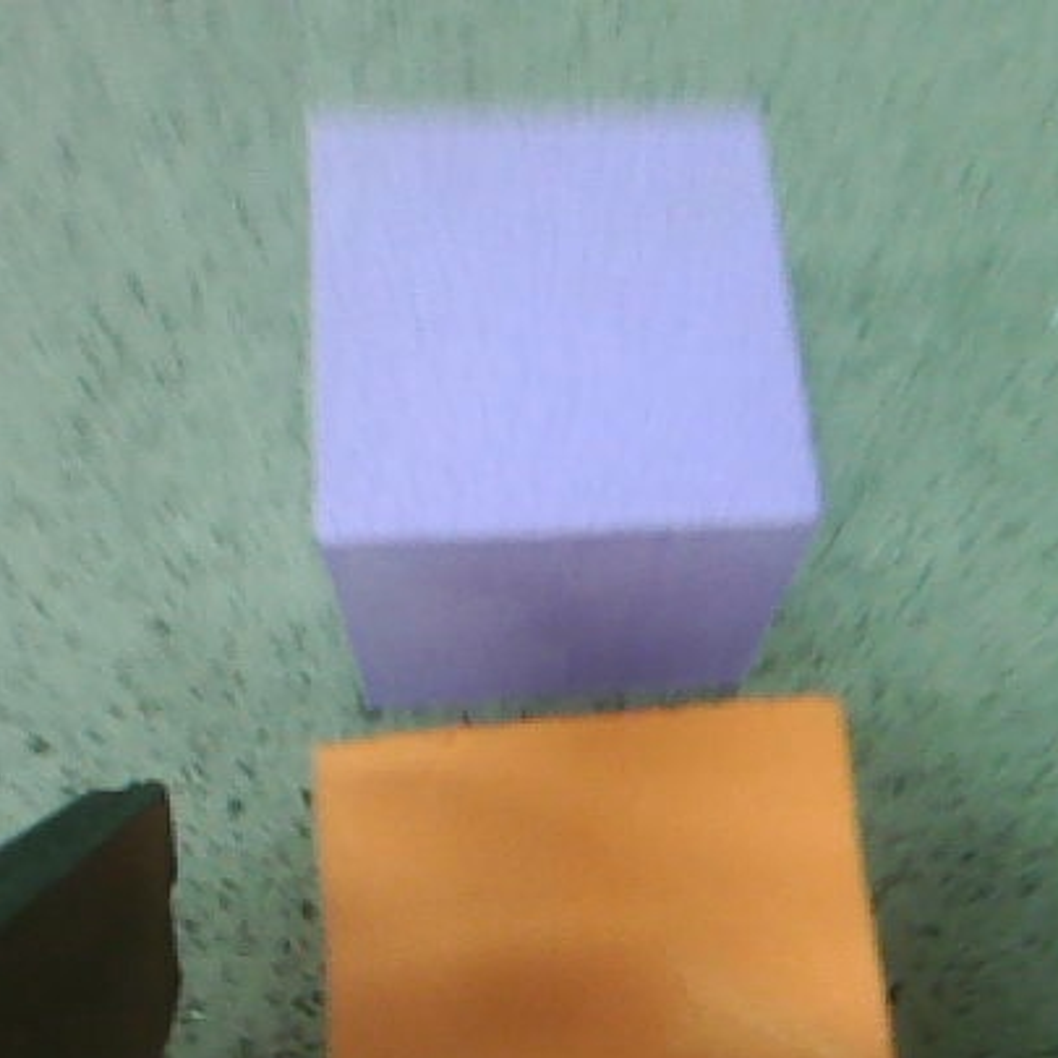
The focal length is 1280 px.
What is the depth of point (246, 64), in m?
0.254
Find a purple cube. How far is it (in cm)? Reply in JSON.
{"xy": [568, 497], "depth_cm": 15.3}
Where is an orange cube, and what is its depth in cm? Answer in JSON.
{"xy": [609, 1033], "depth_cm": 13.0}
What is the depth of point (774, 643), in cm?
21.2
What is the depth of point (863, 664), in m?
0.212
